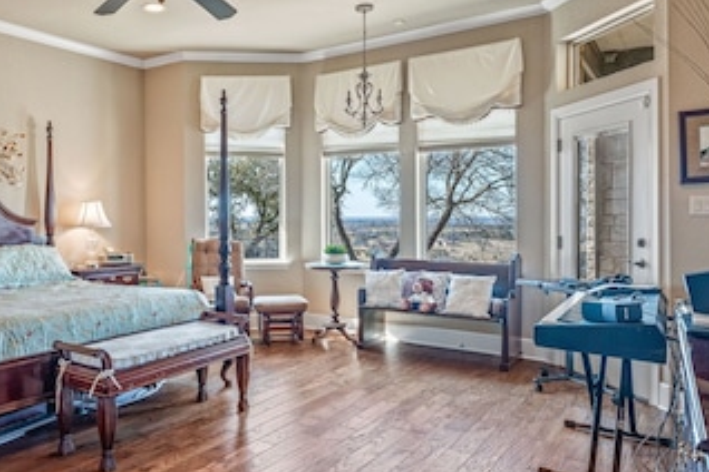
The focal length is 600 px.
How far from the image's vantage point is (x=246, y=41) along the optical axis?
228 inches

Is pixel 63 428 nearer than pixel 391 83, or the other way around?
pixel 63 428

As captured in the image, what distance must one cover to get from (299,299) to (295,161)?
1.51m

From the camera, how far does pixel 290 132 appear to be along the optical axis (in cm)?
634

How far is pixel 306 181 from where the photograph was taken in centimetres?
635

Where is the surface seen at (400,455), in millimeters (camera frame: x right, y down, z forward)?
(204, 1132, 3237)

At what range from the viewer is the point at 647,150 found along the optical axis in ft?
14.0

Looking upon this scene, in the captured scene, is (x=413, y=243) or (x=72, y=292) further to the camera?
(x=413, y=243)

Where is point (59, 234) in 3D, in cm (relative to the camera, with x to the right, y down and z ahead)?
(-284, -1, 535)

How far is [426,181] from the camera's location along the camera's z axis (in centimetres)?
599

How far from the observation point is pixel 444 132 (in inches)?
232

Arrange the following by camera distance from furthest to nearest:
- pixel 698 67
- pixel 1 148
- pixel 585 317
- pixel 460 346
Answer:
pixel 460 346 → pixel 1 148 → pixel 698 67 → pixel 585 317

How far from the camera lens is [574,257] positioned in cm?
507

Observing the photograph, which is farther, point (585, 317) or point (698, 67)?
point (698, 67)

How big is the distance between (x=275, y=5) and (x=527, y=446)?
11.9 ft

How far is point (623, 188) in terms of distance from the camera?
4.55 meters

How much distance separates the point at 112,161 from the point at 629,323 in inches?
195

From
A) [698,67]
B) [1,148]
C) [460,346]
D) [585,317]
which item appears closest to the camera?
[585,317]

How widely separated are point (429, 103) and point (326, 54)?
1245 millimetres

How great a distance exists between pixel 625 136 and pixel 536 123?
37.9 inches

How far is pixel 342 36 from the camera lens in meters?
5.77

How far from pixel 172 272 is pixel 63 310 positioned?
2970mm

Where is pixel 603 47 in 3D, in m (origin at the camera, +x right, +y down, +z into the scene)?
(1.79, -1.42, 4.91)
